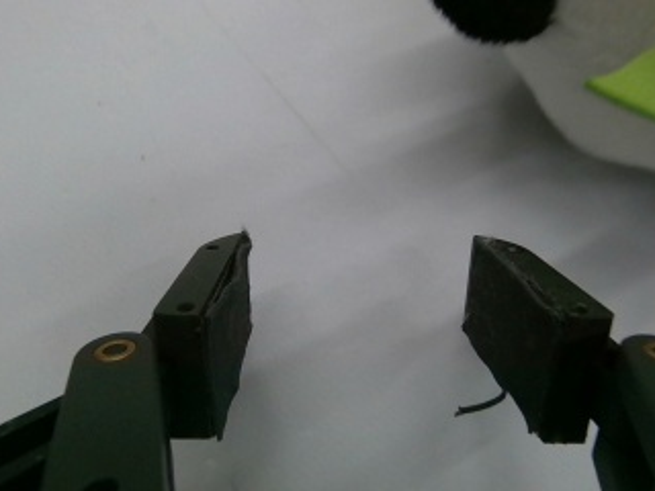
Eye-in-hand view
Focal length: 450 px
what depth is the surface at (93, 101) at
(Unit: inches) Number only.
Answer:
6.1
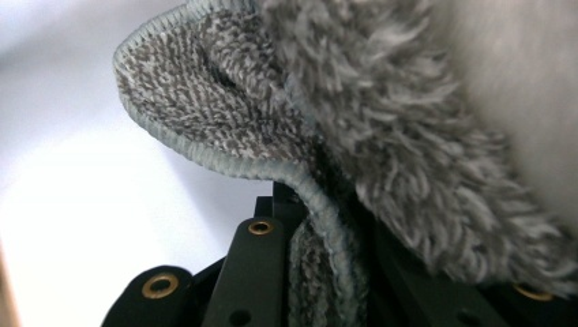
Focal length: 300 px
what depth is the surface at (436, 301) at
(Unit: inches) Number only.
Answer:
2.0
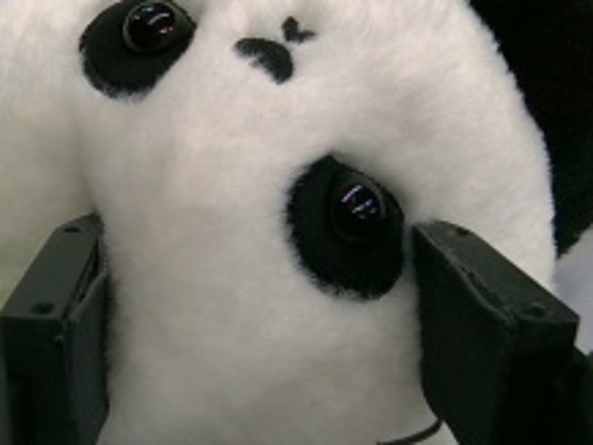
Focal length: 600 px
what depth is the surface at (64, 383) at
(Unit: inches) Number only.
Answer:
2.7
